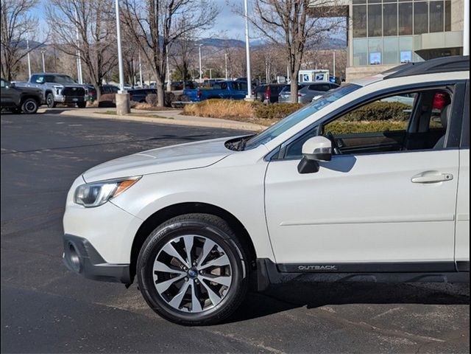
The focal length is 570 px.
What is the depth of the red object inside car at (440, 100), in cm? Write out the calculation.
Edge pixels: (440, 92), (440, 110)
True size ≈ 14.7 cm
Apparent size = 110 - 92 = 18 px
Distance from the camera = focal length * true size / apparent size = 570 * 14.7 / 18 = 465.5 cm
